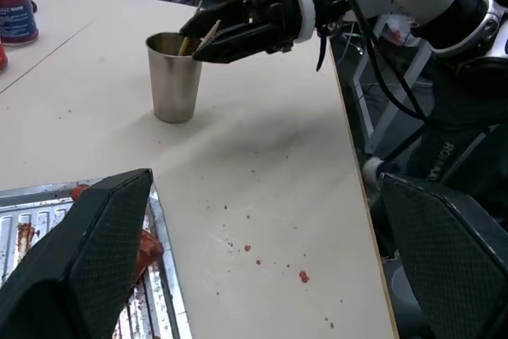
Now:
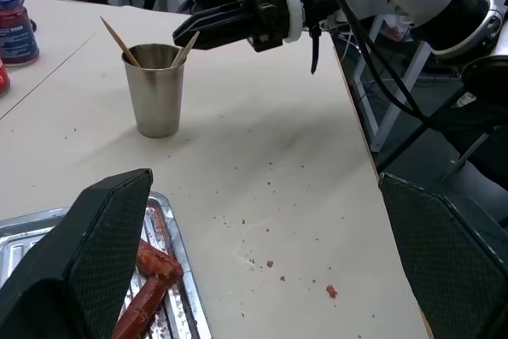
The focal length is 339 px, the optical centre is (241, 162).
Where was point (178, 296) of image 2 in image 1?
[157, 272]
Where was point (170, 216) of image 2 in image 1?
[155, 197]
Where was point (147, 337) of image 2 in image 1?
[125, 308]
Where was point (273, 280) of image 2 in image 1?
[249, 263]
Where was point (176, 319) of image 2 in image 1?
[153, 293]
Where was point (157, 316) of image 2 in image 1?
[136, 289]
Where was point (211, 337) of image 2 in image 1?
[185, 311]
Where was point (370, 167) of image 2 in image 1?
[354, 164]
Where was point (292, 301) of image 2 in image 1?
[266, 283]
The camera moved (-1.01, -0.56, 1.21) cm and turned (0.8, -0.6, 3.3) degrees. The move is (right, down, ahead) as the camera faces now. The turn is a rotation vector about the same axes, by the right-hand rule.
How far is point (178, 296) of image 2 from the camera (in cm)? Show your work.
Match in image 1: (157, 272)
Lens distortion: small
Without the rotation = (157, 272) rotated by (-0.8, 0.6, -3.3) degrees = (167, 282)
Disparity in y = 282 - 296 = -14 px
Pixels from centre = 282 - 162 = 120 px
Depth = (focal length × move down - pixels from centre × move ahead) / disparity = (339 × (-0.56) - 120 × 1.21) / (-14) = (-189.84 - 145.2) / (-14) = -335.04 / (-14) = 23.9 cm
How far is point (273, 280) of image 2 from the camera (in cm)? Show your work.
Match in image 1: (249, 263)
Lens distortion: small
Without the rotation = (249, 263) rotated by (-0.8, 0.6, -3.3) degrees = (259, 267)
Disparity in x = 259 - 273 = -14 px
Pixels from centre = 259 - 241 = 18 px
Depth = (focal length × move right - pixels from centre × move ahead) / disparity = (339 × (-1.01) - 18 × 1.21) / (-14) = (-342.39 - 21.78) / (-14) = -364.17 / (-14) = 26.0 cm
